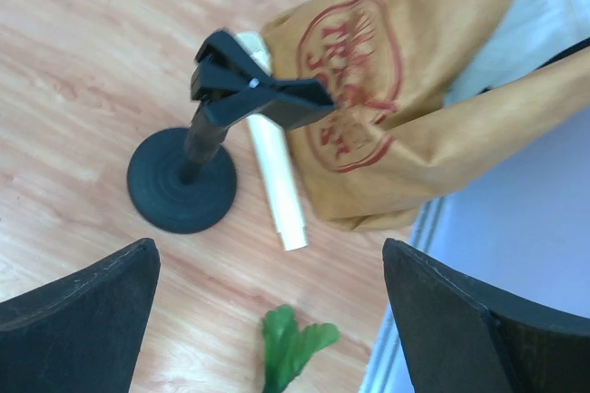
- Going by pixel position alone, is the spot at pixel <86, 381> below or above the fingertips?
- below
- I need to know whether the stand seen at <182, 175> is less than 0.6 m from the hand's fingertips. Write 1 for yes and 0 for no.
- 1
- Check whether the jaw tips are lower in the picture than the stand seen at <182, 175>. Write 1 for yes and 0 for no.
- 1
